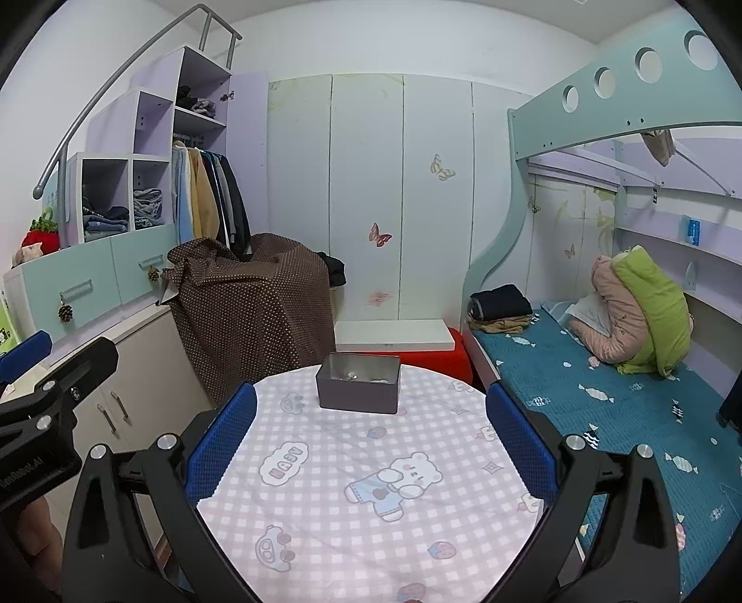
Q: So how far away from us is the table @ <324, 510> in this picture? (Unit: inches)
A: approx. 11.4 inches
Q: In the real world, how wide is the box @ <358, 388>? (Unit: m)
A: approx. 0.141 meters
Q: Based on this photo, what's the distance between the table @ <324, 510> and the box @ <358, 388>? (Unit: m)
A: approx. 0.216 meters
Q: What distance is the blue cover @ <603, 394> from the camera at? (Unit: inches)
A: approx. 31.3 inches
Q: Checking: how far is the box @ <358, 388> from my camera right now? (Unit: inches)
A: approx. 18.4 inches
